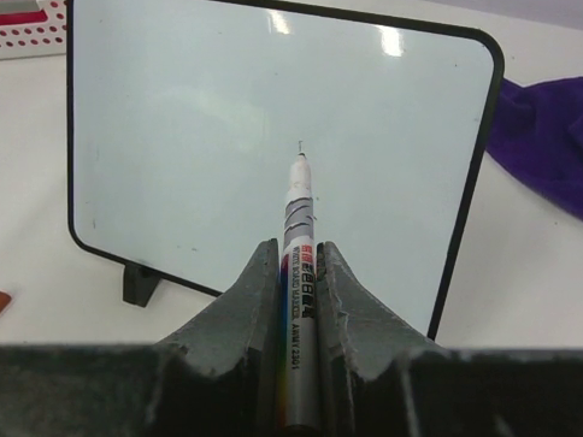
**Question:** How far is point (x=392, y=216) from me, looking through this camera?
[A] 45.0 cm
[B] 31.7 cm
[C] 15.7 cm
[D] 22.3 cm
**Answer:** [B]

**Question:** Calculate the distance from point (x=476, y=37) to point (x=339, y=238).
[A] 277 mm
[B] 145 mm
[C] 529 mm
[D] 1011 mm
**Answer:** [B]

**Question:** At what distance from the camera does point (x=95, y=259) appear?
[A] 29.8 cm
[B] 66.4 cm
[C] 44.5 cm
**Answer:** [C]

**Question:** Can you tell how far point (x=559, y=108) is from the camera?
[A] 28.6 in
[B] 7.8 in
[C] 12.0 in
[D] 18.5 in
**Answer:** [D]

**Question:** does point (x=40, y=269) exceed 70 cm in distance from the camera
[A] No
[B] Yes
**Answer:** [A]

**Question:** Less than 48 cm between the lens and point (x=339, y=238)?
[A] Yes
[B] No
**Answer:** [A]

